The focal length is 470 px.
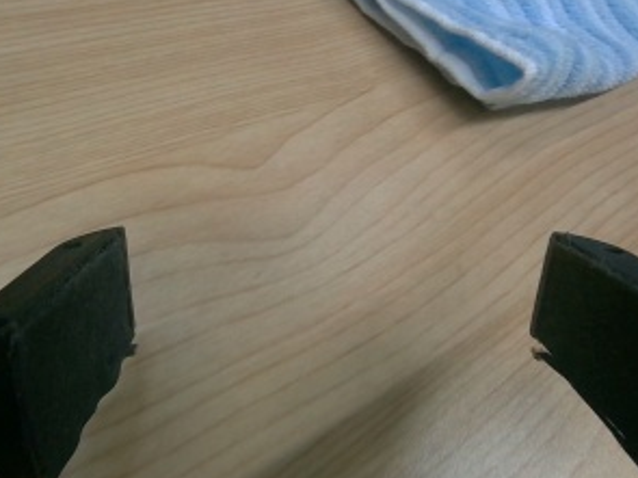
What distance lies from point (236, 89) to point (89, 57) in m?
0.05

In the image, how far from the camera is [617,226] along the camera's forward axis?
0.534 ft

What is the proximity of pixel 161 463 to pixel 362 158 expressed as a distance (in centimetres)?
10.3

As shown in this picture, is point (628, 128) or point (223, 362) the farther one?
point (628, 128)

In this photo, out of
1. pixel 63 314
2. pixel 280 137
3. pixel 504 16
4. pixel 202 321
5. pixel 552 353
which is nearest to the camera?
pixel 63 314

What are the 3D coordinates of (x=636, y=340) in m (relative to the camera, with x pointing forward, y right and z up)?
(0.073, 0.047, -0.015)

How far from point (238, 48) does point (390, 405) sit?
129 mm

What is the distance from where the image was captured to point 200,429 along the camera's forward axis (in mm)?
100

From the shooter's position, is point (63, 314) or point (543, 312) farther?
point (543, 312)

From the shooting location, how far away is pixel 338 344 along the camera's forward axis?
0.386 feet

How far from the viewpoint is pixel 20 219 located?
0.376 feet

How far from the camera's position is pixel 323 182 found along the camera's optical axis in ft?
0.47

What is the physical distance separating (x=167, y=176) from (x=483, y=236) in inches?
3.78

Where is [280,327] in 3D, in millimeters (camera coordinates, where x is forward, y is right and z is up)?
(116, -10, -22)

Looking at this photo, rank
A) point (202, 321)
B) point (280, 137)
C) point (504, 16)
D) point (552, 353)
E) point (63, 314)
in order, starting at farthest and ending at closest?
point (504, 16), point (280, 137), point (202, 321), point (552, 353), point (63, 314)

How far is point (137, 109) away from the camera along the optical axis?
0.464 feet

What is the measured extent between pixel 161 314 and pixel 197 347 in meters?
0.01

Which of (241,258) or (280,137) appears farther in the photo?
(280,137)

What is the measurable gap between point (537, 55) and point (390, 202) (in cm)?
6.7

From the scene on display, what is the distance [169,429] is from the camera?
0.323 feet

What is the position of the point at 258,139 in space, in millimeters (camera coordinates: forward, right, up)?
(147, -19, 31)

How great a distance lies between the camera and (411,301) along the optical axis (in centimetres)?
12.9

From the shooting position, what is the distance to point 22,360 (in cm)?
5.7
